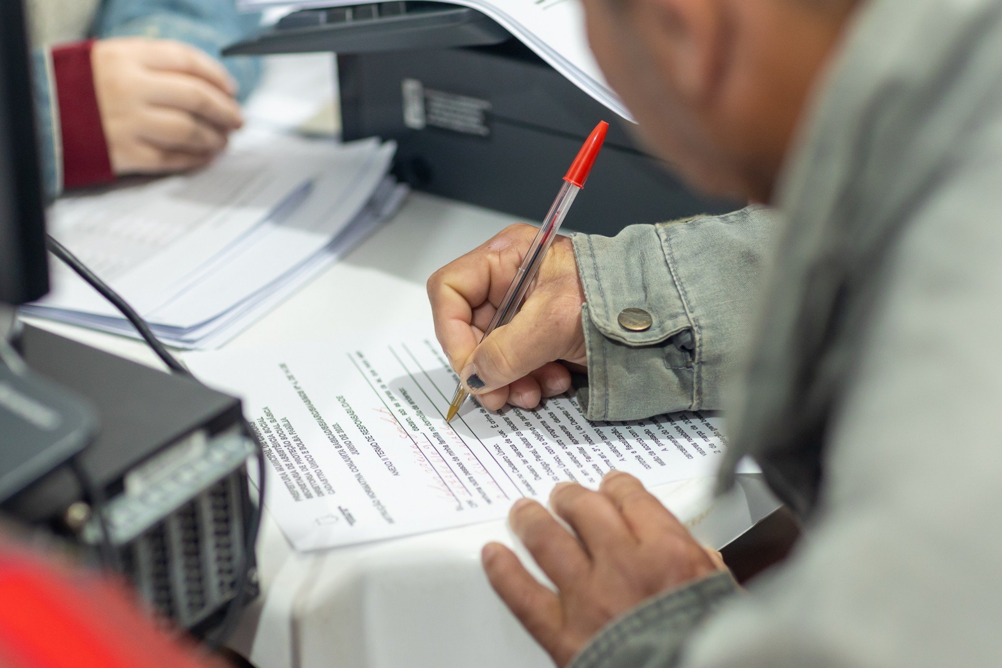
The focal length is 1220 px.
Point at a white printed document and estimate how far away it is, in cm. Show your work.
Location: (407, 446)
Endpoints: (190, 365), (719, 461)
Size in the image = sqrt((719 - 190)^2 + (461 - 365)^2) = 538 px
Actual size: about 23.5 cm
Distance from the camera = focal length * actual size / size in the image = 1220 * 23.5 / 538 = 53.3 cm
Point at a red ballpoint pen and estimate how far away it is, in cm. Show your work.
Location: (541, 241)
Endpoints: (448, 421), (604, 124)
Size in the image = sqrt((604 - 448)^2 + (421 - 124)^2) = 335 px
Actual size: about 15.9 cm
Distance from the camera = focal length * actual size / size in the image = 1220 * 15.9 / 335 = 57.9 cm
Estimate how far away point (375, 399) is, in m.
0.558
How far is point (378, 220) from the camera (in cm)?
72.6
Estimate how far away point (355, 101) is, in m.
0.754
